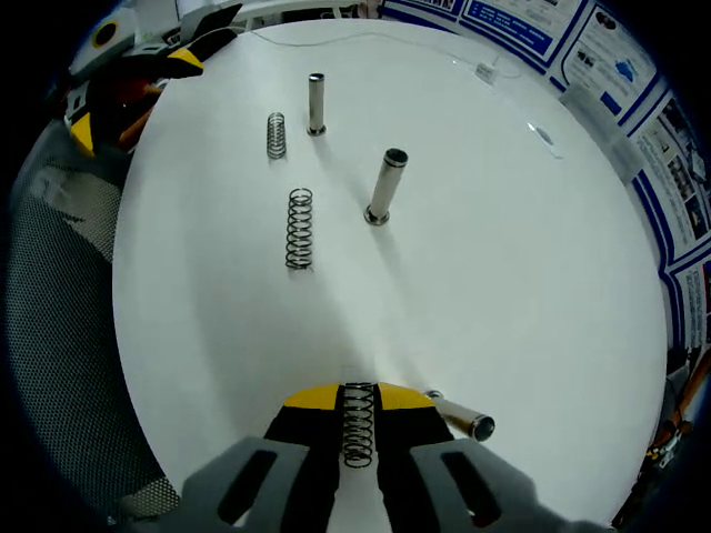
The estimated depth of the spot at (433, 160) from the camera is 7.1 inches.
The distance between the lens and the spot at (420, 251) is 5.9 inches.
Depth-wise, the spot at (209, 122) exceeds the spot at (310, 373) by 2.1 inches.
The spot at (208, 399) is at a depth of 4.2 inches.
The camera's distance to the spot at (203, 229) comes out to 5.4 inches.
Along the camera's viewing axis, the spot at (399, 238) is 6.0 inches out.
